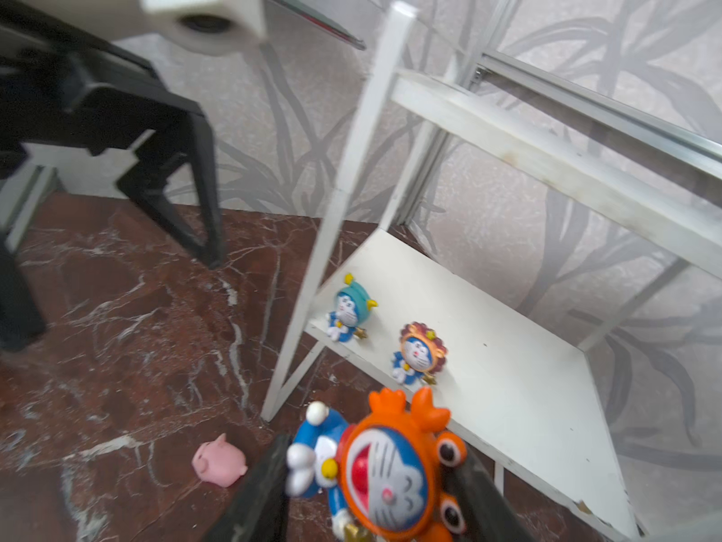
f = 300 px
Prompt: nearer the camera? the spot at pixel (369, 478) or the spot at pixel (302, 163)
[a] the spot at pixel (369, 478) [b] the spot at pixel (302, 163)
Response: [a]

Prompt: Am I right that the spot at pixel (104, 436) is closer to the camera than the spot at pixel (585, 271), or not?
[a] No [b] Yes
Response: [b]

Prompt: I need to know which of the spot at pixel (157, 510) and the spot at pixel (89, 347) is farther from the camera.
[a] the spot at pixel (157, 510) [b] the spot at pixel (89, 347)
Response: [b]

